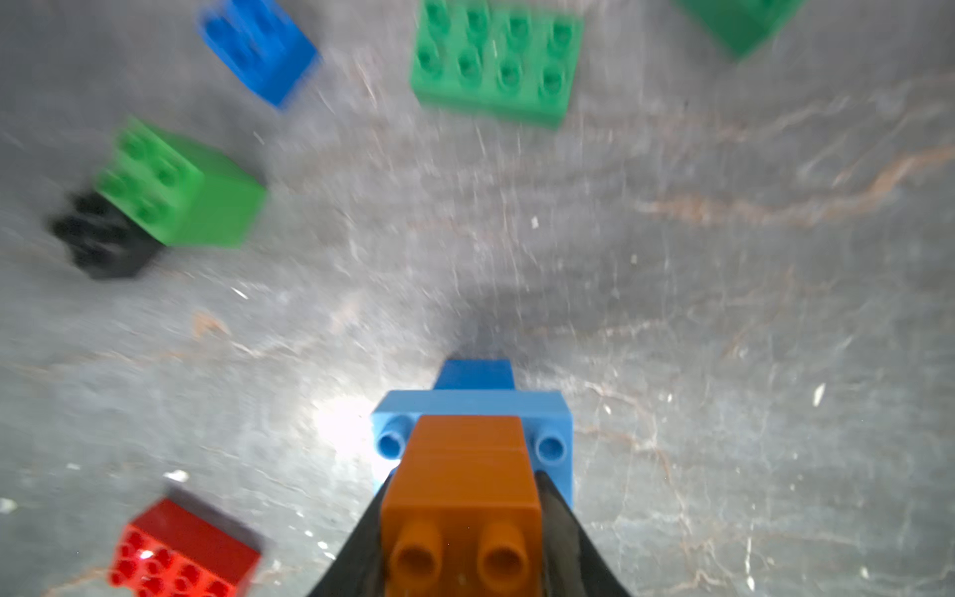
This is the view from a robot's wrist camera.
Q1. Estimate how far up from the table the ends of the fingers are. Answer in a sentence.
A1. The tips are 2.7 in up.

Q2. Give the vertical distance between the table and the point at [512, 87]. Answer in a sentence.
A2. It's 0.9 in up.

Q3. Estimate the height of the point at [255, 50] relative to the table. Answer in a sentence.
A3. It's 0.8 in up.

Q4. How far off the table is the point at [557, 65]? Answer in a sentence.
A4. Its height is 0.8 in.

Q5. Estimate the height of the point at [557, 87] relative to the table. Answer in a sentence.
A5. It's 0.8 in up.

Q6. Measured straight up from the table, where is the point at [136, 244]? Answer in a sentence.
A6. It's 0.6 in up.

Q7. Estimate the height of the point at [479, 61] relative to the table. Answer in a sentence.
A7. Its height is 0.9 in.

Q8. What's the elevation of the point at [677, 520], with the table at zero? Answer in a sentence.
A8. Its height is 0.0 in.

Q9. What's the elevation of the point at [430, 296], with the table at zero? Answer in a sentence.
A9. Its height is 0.0 in.

